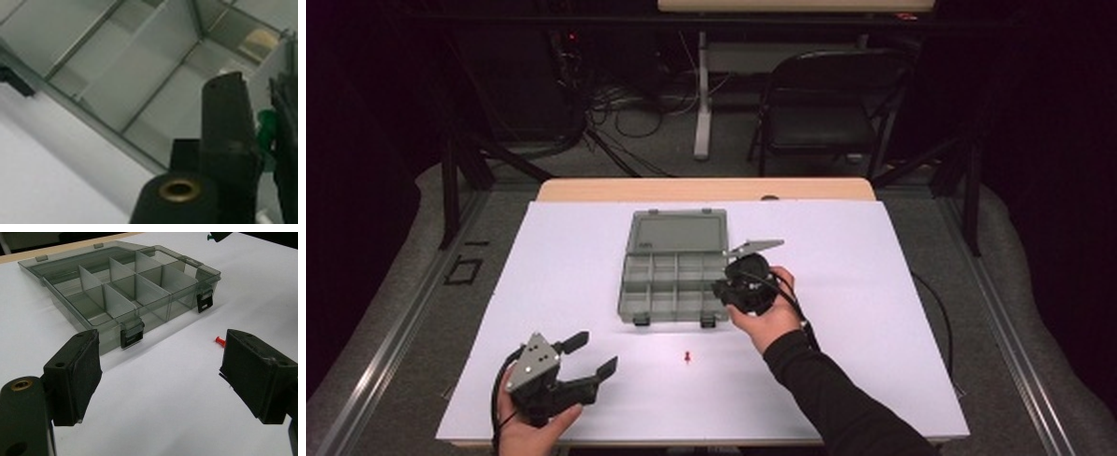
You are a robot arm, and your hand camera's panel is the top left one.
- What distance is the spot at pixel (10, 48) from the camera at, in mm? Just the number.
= 207
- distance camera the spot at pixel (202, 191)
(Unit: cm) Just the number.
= 6.6
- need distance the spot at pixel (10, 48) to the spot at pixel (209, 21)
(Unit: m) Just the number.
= 0.083
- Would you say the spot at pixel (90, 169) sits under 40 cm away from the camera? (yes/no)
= Yes
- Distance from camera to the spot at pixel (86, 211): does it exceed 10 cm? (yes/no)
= Yes
